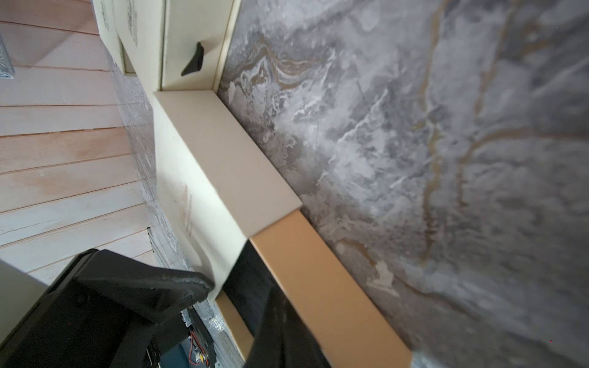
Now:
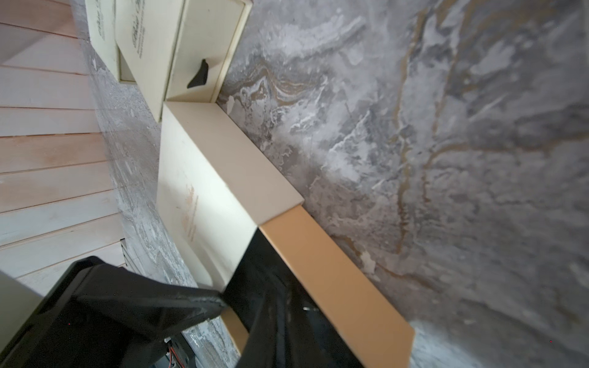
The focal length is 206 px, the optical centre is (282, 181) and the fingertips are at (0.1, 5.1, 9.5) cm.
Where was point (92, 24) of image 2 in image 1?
[99, 16]
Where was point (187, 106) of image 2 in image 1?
[179, 96]
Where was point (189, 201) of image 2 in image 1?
[184, 198]
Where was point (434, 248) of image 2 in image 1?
[472, 266]
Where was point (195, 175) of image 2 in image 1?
[187, 172]
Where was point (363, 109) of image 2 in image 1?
[379, 88]
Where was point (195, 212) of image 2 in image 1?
[191, 209]
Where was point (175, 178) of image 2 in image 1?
[171, 174]
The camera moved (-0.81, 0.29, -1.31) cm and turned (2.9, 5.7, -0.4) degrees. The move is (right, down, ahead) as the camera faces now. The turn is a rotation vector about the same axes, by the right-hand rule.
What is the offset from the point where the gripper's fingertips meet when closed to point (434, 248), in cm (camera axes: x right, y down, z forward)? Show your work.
In image 1: (472, 266)
Lens distortion: small
With the camera's turn undone = (472, 266) rotated by (-2.9, -5.7, 0.4) degrees = (440, 272)
Shift in y = 272 - 248 = 24 px
Pixels from centre = 272 - 181 = 91 px
Depth = (focal length * move down - pixels from centre * move ahead) / shift = (206 * 0.29 - 91 * (-1.31)) / 24 = (59.74 - (-119.21)) / 24 = 178.95 / 24 = 7.5 cm
Right of the camera = (x - centre x) * depth / focal length = (434 - 282) * 7.5 / 206 = 5.5 cm
Down from the camera = (y - centre y) * depth / focal length = (248 - 181) * 7.5 / 206 = 2.4 cm
Offset = (right, down, depth) - fingertips = (5.5, 2.4, 7.5) - (0.1, 5.1, 9.5) = (5.4, -2.7, -2.0) cm
Would the fingertips close on that exact spot? no
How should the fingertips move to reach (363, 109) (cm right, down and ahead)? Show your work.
In image 1: (379, 88)
Lens distortion: small
With the camera's turn undone = (379, 88) rotated by (-2.9, -5.7, 0.4) degrees = (354, 104)
Shift in x = 354 - 363 = -9 px, too small to triangulate
Depth by eye ~ 8.3 cm
Right of the camera ~ 3.2 cm
Down from the camera ~ -2.7 cm
Offset = (right, down, depth) - fingertips = (3.2, -2.7, 8.3) - (0.1, 5.1, 9.5) = (3.1, -7.8, -1.2) cm
Would the fingertips close on that exact spot? no
